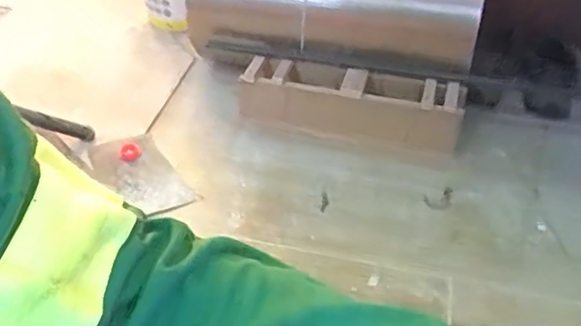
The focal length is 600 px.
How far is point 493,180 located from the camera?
1.064 metres

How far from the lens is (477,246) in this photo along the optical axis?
1.059m

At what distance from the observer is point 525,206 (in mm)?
1040

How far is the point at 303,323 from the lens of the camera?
0.793 feet

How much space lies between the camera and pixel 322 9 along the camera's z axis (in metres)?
1.215

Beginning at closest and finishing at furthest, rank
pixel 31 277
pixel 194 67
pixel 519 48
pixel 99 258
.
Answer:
pixel 31 277
pixel 99 258
pixel 519 48
pixel 194 67

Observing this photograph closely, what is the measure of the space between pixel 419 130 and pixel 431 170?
7.8 cm

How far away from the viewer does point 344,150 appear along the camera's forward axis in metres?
1.168

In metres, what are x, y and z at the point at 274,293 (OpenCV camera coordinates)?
(-0.007, 0.056, 0.257)

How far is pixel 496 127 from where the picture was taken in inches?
42.84

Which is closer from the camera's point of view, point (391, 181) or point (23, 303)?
point (23, 303)

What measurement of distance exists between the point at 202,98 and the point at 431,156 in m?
0.521

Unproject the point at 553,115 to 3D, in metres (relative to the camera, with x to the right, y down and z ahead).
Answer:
(0.456, -0.082, 1.038)

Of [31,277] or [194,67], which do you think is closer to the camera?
[31,277]

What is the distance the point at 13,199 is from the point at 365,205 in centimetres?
91.1

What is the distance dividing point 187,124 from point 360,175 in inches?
16.21

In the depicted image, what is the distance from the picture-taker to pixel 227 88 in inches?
51.48

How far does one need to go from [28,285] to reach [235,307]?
8.1cm

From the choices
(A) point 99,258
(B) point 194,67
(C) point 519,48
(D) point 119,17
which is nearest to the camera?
(A) point 99,258

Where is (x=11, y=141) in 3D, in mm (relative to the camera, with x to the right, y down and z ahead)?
(-98, -8, 211)

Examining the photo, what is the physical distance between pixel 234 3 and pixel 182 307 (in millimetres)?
1081

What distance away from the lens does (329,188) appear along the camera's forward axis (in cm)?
115.8

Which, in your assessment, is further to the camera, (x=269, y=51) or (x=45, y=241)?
(x=269, y=51)
